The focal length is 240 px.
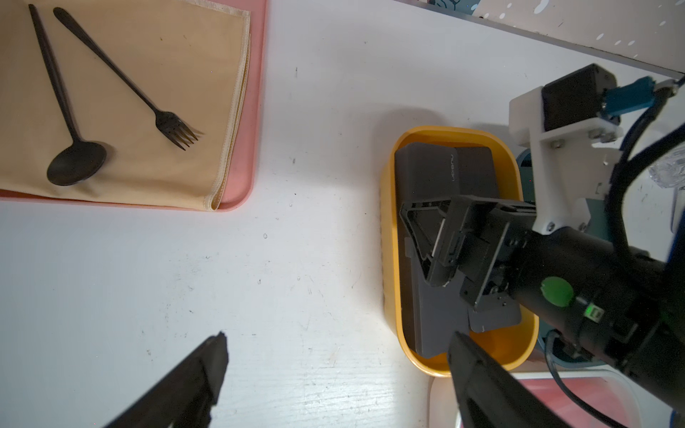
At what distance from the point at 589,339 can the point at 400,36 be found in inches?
15.64

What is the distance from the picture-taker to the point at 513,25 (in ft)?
1.47

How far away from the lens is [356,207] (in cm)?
30.7

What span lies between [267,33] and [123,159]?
22.7 centimetres

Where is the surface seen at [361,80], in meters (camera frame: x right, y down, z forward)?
(0.032, -0.170, 0.339)

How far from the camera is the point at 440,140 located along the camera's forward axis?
0.909ft

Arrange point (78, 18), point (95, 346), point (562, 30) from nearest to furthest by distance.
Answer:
point (95, 346) → point (78, 18) → point (562, 30)

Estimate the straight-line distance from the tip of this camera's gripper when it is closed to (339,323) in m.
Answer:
0.20

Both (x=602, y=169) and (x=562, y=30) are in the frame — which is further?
(x=562, y=30)

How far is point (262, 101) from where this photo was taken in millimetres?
304

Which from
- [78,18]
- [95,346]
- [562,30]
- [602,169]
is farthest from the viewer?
[562,30]

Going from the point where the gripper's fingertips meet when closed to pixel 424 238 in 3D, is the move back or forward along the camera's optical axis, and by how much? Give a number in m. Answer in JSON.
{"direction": "forward", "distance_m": 0.079}

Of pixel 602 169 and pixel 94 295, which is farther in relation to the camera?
pixel 94 295

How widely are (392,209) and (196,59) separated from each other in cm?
28.5

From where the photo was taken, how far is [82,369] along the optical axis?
0.23 metres

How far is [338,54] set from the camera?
0.34 metres

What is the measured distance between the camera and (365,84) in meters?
0.34

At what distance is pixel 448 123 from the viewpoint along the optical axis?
1.178 feet

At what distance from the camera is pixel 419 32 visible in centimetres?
37.5

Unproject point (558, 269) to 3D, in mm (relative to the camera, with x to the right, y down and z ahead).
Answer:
(117, 30, 128)

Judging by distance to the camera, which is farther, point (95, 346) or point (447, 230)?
point (95, 346)

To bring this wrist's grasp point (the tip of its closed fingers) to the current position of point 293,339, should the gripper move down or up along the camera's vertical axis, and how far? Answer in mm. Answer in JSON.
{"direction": "down", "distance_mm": 85}

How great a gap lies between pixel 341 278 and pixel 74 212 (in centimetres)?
28.5

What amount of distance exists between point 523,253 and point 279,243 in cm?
22.6

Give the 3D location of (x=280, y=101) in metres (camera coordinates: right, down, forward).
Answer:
(-0.075, -0.129, 0.309)

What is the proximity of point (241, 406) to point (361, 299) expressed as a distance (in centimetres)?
16.1

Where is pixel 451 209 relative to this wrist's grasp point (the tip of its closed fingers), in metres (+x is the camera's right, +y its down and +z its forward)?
(0.072, -0.050, 0.057)
